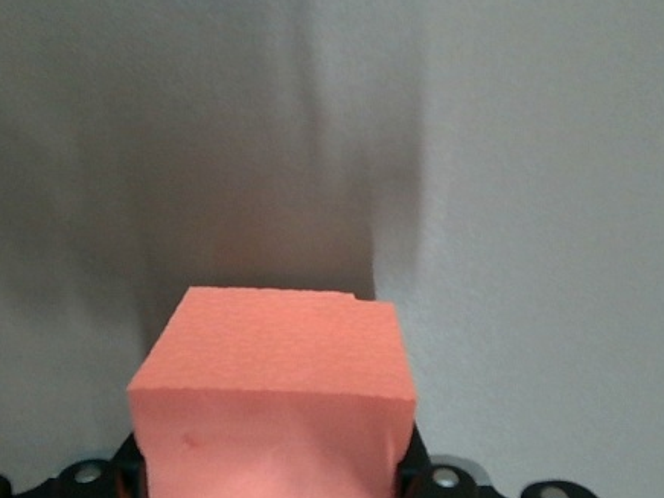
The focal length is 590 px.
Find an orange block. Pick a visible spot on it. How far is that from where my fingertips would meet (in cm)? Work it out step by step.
Where the fingertips would meet: at (282, 442), depth ≈ 16.4 cm
Orange block: at (273, 399), depth ≈ 11.6 cm
Forward = object depth - fingertip depth = 11.6 - 16.4 = -4.8 cm
Right of the fingertips ≈ 0.1 cm
Down from the fingertips ≈ -2.7 cm
Total distance = √(forward² + right² + down²) = √((-4.8)² + 0.1² + (-2.7)²) = 5.5 cm
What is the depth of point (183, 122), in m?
0.166
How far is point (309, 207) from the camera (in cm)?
17.6
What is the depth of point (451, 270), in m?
0.185
